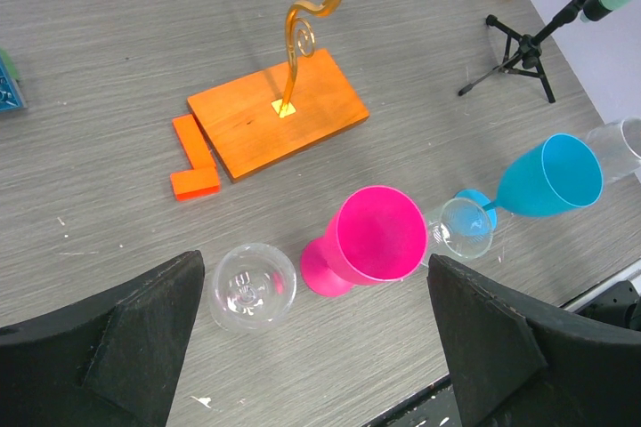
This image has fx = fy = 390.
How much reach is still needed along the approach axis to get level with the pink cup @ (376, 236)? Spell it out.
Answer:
sixteen centimetres
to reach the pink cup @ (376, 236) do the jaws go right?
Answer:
yes
